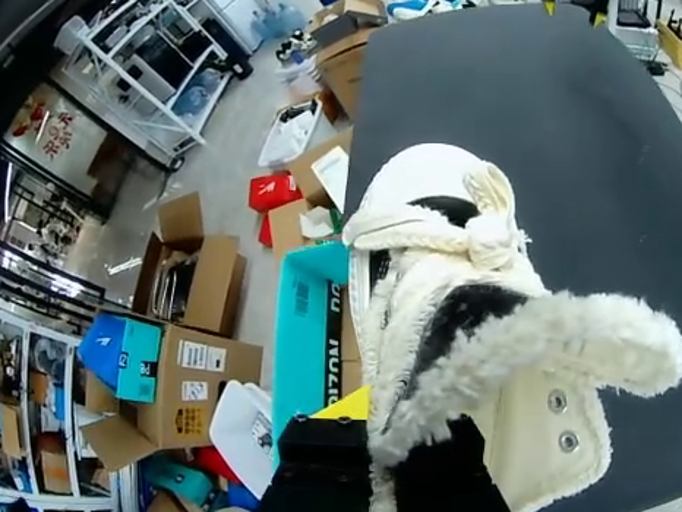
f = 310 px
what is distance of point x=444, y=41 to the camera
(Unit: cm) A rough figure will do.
Close to 61 centimetres.
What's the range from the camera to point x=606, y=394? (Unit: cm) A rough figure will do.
24 centimetres or so.
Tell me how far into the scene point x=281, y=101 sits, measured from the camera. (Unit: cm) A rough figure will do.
Its depth is about 231 centimetres.
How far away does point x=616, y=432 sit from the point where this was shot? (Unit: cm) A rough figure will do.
Close to 21 centimetres.
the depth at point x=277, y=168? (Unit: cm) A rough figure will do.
It's about 156 centimetres away.
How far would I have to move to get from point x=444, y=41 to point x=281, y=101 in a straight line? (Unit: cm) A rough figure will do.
My estimate is 200 centimetres.
